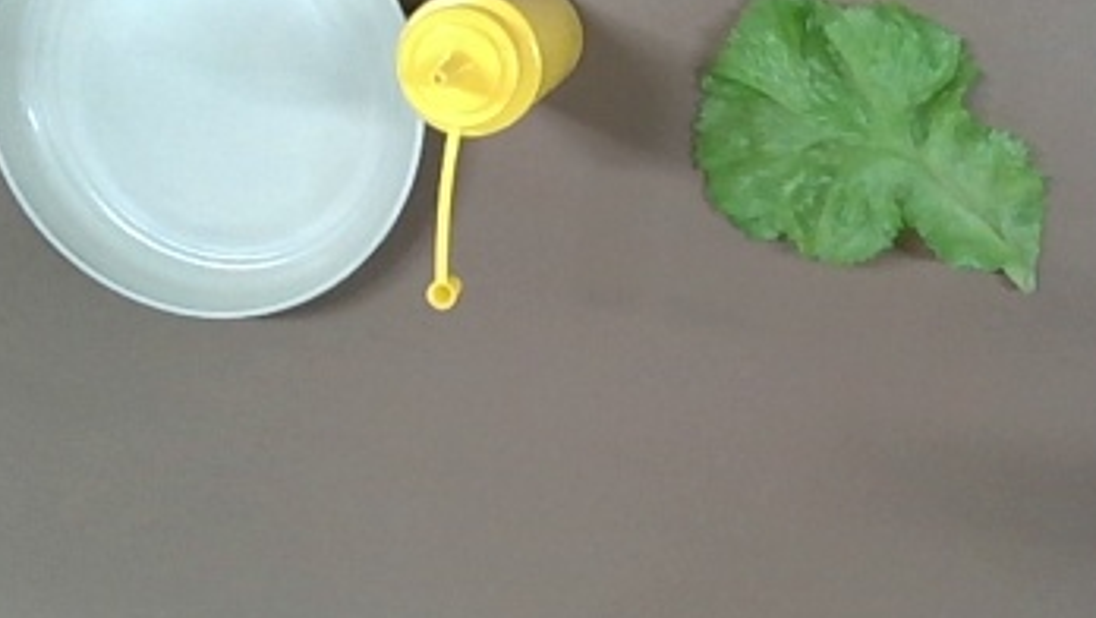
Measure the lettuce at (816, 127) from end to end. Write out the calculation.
Actual size ≈ 14.6 cm
Edges: (699, 111), (1035, 158)
Size in pixels = √((1035 - 699)² + (158 - 111)²) = 339 px
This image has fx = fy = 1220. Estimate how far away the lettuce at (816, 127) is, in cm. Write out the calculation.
Depth = focal length × actual size / size in pixels = 1220 × 14.6 / 339 = 52.5 cm
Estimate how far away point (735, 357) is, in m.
0.559
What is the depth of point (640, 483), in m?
0.576
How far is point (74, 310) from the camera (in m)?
0.576
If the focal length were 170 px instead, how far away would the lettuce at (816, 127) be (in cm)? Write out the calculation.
Depth = focal length × actual size / size in pixels = 170 × 14.6 / 339 = 7.3 cm
